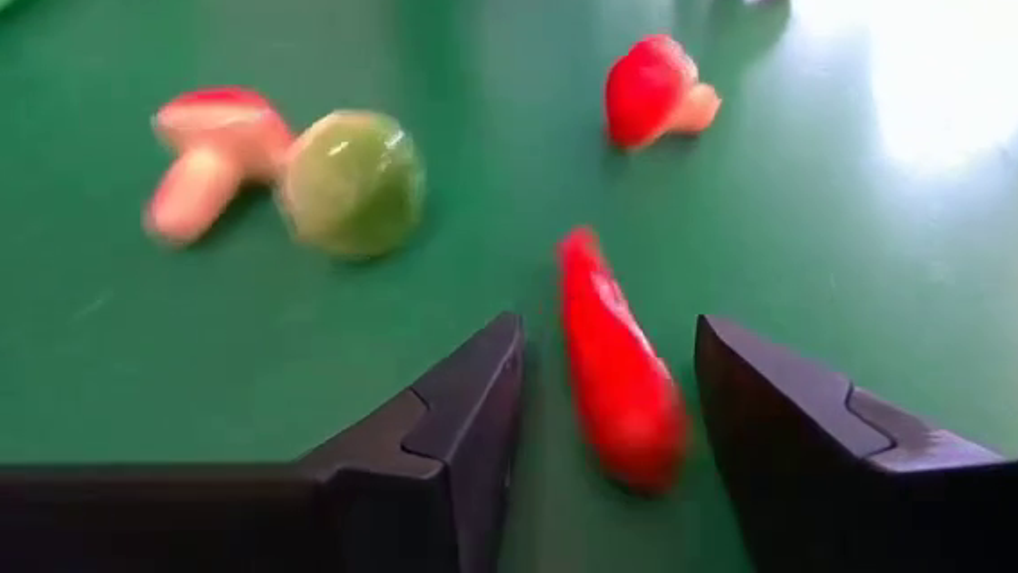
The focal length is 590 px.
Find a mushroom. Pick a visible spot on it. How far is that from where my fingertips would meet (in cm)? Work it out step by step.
Where the fingertips would meet: pixel (625, 347), depth ≈ 10.9 cm
Mushroom: pixel (661, 103), depth ≈ 15.0 cm
Forward = object depth − fingertip depth = 15.0 − 10.9 = 4.1 cm
Right of the fingertips ≈ 1.3 cm
Down from the fingertips ≈ -5.5 cm
Total distance = √(forward² + right² + down²) = √(4.1² + 1.3² + (-5.5)²) = 7.0 cm
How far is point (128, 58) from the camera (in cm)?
18.5
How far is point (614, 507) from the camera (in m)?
0.092
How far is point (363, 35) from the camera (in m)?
0.205
